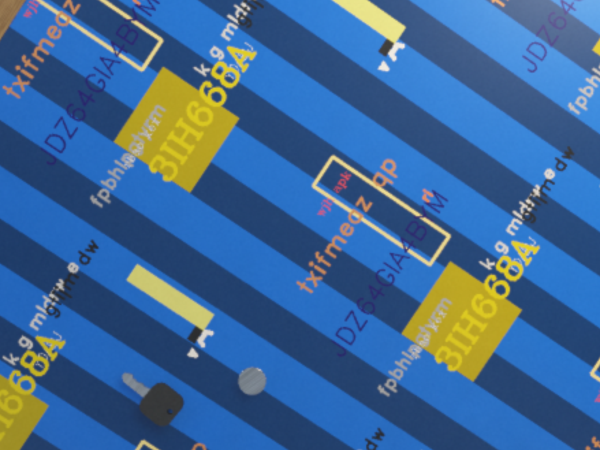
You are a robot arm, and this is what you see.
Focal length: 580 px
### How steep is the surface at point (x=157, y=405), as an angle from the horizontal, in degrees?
0

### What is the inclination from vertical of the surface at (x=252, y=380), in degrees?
90

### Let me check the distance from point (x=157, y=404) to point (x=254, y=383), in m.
0.069

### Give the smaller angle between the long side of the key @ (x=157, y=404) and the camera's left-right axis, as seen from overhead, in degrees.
40

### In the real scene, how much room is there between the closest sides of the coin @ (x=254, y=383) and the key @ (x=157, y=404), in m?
0.041

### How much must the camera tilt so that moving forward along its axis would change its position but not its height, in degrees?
88

